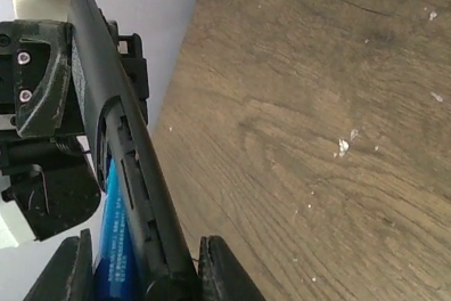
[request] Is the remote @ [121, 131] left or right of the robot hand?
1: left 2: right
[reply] 1
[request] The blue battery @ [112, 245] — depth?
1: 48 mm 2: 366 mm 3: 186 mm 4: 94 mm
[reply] 4
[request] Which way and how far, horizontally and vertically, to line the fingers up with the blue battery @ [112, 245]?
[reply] 12 mm to the left; 4 mm up
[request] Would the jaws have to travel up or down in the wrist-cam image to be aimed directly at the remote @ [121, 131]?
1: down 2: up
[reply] 2
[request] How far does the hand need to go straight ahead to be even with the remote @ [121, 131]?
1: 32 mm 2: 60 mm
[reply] 1
